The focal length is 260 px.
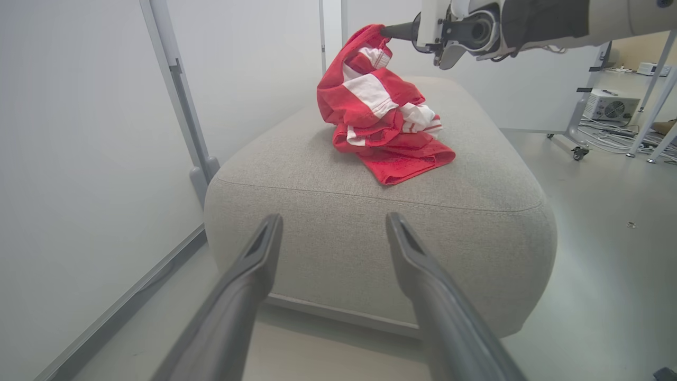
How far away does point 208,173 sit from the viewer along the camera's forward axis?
2.536ft

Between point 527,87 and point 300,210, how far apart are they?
153.6cm

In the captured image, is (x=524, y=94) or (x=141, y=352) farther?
(x=524, y=94)

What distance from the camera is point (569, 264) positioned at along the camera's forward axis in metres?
0.700

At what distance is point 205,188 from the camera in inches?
29.89

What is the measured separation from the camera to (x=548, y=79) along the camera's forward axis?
1274mm

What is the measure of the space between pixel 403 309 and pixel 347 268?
11.6 centimetres

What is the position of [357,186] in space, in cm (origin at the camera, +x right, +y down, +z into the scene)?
(2.6, -2.4, 37.0)

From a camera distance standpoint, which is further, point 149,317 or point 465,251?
point 149,317

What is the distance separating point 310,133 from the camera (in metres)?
0.503

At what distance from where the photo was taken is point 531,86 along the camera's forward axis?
131.4 cm

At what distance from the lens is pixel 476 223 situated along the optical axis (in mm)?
327

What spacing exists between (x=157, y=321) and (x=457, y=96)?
0.966 meters

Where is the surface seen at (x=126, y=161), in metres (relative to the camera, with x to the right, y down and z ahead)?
(-0.450, -0.089, 0.529)

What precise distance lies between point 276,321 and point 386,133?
1.545 ft

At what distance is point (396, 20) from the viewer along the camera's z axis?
1.282m

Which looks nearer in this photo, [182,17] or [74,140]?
[74,140]

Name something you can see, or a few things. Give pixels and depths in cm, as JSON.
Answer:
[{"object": "white wall", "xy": [79, 158], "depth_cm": 44.2}, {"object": "grey post", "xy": [183, 105], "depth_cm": 65.9}, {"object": "white box", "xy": [609, 105], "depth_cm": 132.0}]
